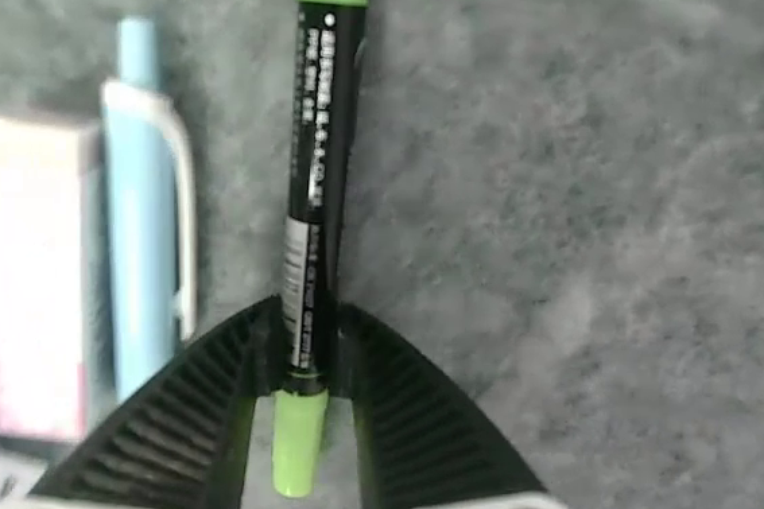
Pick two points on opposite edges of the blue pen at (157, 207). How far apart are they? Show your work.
Real size: about 1.4 cm
Opposite edges: (108, 210), (194, 205)
Size in the image = sqrt((194 - 108)^2 + (210 - 205)^2) = 86 px
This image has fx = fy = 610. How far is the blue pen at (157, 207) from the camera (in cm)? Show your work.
Depth = focal length * real size / size in the image = 610 * 1.4 / 86 = 9.9 cm
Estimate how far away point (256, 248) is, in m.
0.12
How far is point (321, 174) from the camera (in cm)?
10.0
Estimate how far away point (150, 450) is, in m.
0.09
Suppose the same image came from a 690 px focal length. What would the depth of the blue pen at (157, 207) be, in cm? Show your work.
Depth = focal length * real size / size in the image = 690 * 1.4 / 86 = 11.2 cm
